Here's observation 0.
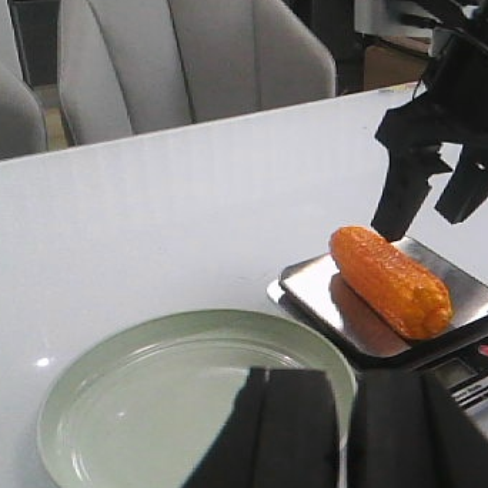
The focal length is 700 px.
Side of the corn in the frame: right.
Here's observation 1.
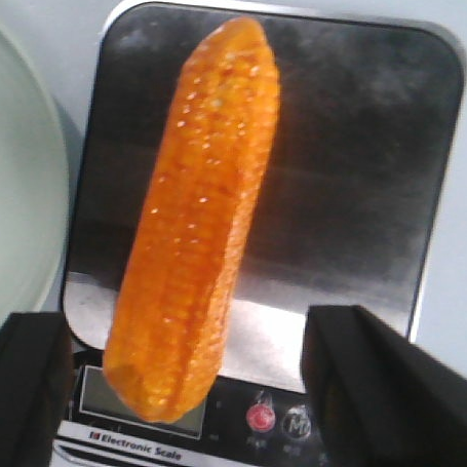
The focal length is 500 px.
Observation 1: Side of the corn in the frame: left.
